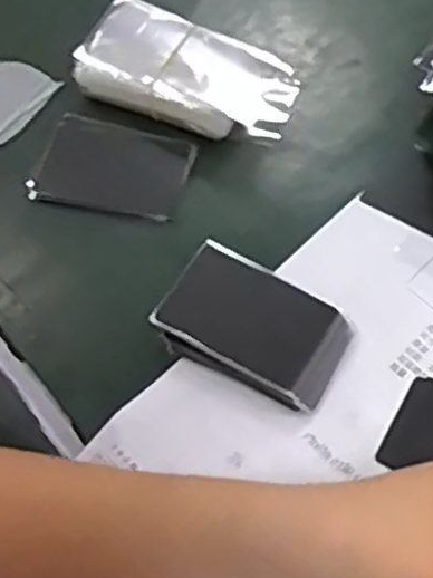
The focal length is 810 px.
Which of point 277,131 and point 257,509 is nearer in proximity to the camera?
point 257,509

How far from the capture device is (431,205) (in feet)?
1.573

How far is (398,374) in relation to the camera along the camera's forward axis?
42.4 centimetres

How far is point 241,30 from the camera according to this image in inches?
21.35

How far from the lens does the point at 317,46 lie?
53.6 cm

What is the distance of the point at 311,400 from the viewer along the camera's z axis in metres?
0.416

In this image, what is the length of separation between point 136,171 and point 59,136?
0.056 m

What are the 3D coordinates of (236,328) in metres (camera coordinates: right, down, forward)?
(0.012, 0.025, 0.492)

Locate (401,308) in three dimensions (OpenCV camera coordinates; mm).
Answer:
(103, 11, 444)

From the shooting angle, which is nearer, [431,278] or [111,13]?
[431,278]

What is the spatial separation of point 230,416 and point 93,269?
0.123m

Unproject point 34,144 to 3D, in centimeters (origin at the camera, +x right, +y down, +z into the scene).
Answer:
(-11.1, -8.7, 52.3)

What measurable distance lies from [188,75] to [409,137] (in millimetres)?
140

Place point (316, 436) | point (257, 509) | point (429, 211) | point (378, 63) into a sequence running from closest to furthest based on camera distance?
point (257, 509), point (316, 436), point (429, 211), point (378, 63)

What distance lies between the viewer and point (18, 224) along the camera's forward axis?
0.497m

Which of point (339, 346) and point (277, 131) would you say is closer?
point (339, 346)

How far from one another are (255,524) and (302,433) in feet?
0.399

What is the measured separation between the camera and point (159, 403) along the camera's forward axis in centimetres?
43.1

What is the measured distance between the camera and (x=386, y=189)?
486 millimetres

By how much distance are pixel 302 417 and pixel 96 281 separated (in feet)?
0.475

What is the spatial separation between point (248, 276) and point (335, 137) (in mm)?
106

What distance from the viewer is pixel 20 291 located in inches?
18.68

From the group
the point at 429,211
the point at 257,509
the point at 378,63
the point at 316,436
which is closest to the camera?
the point at 257,509
